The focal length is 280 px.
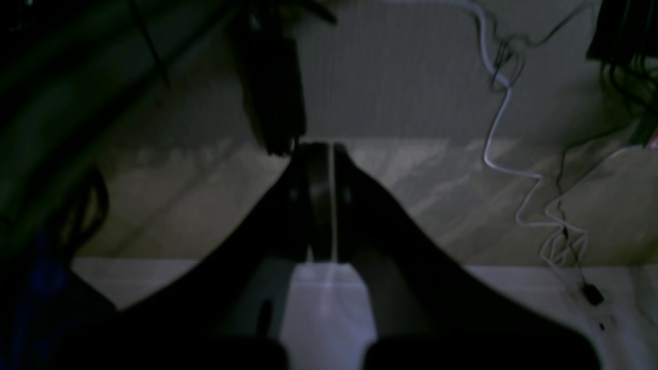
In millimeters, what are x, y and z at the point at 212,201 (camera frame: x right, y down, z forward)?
(-375, 50, 900)

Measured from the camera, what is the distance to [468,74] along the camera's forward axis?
2.130ft

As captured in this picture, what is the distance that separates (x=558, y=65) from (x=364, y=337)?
1.027 meters

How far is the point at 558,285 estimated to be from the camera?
116.6cm

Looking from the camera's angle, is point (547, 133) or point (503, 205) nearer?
point (547, 133)

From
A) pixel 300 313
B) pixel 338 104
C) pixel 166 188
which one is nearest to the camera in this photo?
pixel 338 104

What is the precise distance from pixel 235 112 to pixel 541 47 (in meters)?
0.714

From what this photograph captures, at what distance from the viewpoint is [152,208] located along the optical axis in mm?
908

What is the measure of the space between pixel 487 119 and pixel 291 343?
39.25 inches

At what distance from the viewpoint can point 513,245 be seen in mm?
1130

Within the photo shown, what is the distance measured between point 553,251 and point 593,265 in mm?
264

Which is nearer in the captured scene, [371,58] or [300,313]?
[371,58]

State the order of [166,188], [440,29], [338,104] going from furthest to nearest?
[166,188], [338,104], [440,29]

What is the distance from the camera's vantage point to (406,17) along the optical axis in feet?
1.859

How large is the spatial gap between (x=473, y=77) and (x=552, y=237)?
2.708 ft

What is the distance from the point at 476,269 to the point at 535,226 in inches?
11.98

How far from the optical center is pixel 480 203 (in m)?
0.956

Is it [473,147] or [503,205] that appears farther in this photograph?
[503,205]

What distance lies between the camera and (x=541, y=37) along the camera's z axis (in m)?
0.600

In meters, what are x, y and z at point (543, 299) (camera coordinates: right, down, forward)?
(0.875, 0.468, 1.142)

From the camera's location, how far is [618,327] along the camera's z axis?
1.060m

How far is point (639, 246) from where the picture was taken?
114.1cm

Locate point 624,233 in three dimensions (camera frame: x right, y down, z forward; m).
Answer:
(1.161, 0.189, 1.090)
